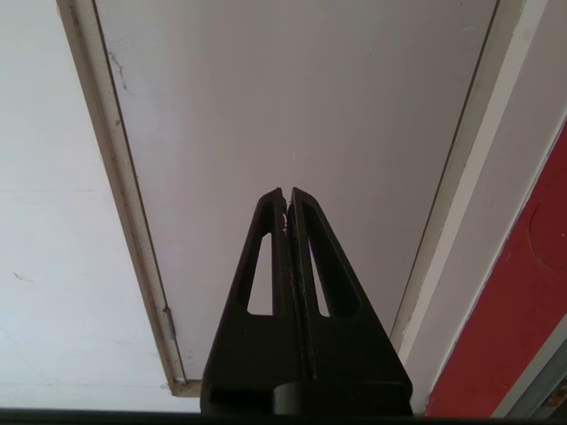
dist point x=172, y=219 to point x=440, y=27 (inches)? ~20.2 in
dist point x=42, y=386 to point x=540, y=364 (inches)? ~44.6 in
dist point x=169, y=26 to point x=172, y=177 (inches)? ~9.3 in
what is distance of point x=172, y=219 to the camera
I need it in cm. ~69.0 cm
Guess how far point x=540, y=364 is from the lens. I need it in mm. ~615 mm
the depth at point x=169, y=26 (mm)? ~499 mm
